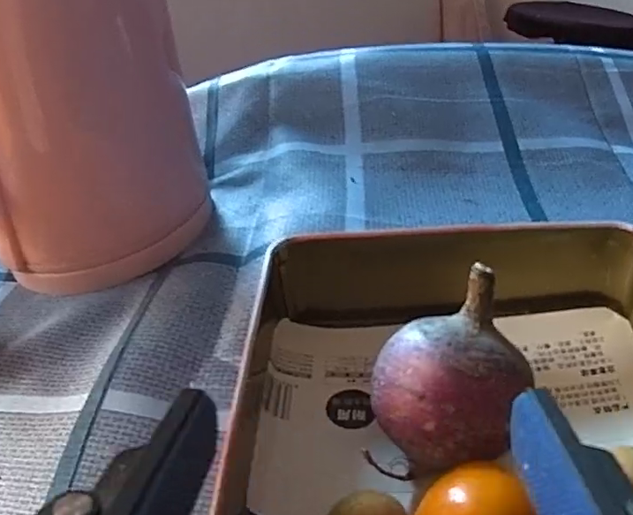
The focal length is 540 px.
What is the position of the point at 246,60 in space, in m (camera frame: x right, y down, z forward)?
(-0.192, -0.523, 1.369)

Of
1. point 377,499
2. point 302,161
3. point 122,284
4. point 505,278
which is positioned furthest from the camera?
point 302,161

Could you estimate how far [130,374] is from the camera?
0.677 feet

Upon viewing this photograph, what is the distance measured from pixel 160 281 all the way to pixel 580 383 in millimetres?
204

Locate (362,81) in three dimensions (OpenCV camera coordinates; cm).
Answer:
(3.1, -12.5, 36.9)

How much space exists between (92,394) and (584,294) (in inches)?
8.31

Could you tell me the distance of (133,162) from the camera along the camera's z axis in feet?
0.877

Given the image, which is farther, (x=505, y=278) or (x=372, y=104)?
(x=372, y=104)

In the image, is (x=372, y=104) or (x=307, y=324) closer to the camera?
(x=307, y=324)

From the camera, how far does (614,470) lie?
0.261 feet

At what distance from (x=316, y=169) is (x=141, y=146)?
11.5 cm

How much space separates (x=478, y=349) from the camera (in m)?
0.149

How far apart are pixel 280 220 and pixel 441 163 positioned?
0.361 feet

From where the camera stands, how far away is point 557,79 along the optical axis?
1.186 feet

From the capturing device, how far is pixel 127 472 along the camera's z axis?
89mm

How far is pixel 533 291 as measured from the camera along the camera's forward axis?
21.6 cm

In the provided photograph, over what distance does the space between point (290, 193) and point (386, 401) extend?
0.634 feet

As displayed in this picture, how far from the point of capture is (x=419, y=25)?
83.19 inches

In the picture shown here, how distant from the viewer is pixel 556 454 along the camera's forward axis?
8.9 centimetres

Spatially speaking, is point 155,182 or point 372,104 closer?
point 155,182

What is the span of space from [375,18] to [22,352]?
188.3 centimetres

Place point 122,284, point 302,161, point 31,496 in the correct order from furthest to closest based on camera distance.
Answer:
point 302,161 > point 122,284 > point 31,496

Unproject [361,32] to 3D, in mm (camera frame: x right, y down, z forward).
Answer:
(149, -797, 1791)
